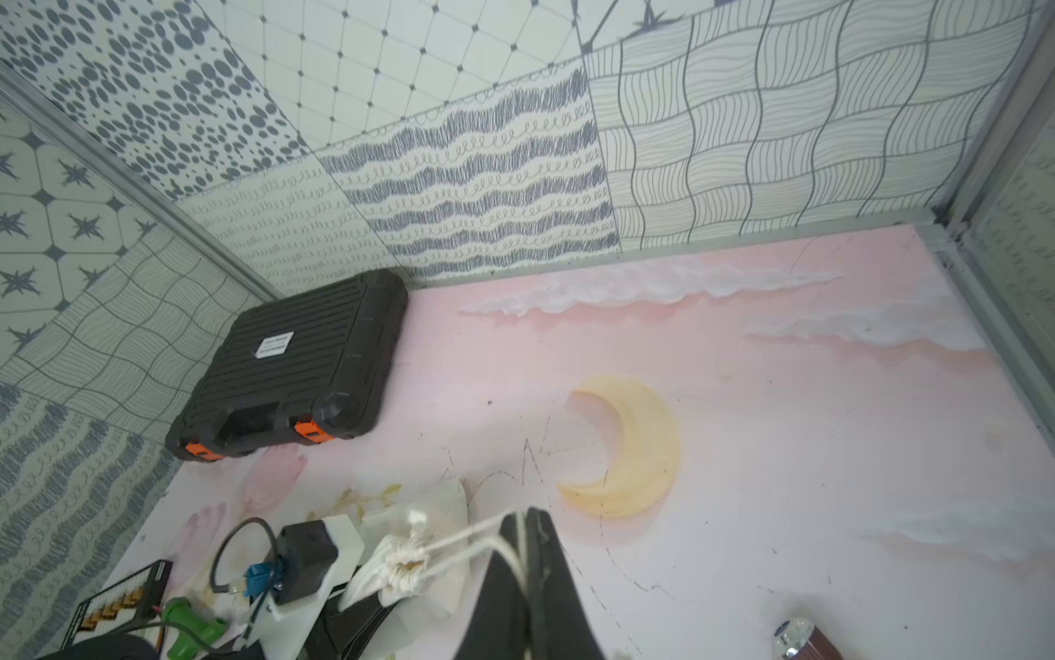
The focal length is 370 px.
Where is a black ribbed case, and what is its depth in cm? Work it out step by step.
Position in the image: (295, 366)
Edge pixels: (181, 411), (397, 343)
Size in pixels = √((397 - 181)² + (411 - 343)²) = 226 px
Physical size ≈ 37.7 cm
Depth = focal length × physical size / size in pixels = 370 × 37.7 / 226 = 61.7 cm
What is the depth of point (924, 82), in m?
0.372
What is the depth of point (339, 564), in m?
0.234
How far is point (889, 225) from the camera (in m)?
0.465
